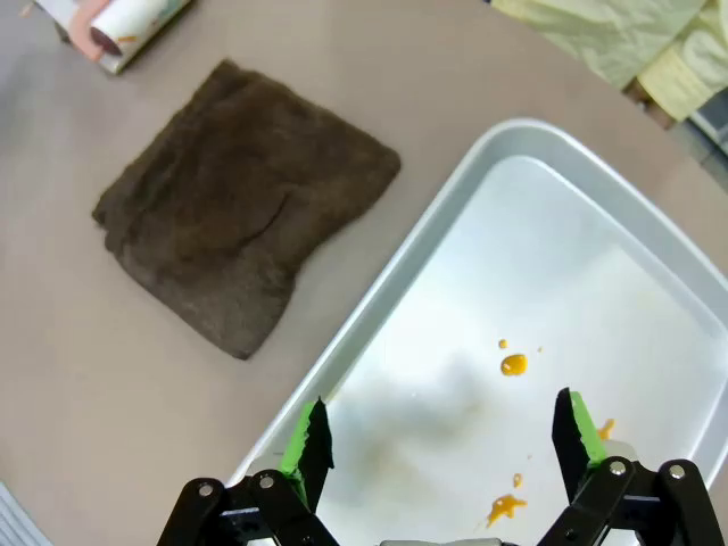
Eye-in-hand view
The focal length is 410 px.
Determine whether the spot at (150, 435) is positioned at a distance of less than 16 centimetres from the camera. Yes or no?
No.
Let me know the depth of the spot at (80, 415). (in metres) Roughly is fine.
0.24 metres.
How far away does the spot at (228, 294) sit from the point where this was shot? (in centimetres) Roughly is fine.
24 centimetres.
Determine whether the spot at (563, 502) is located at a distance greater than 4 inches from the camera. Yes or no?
Yes.
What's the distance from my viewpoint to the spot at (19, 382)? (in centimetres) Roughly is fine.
25 centimetres.
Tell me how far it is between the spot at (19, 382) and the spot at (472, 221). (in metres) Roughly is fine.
0.36 metres.
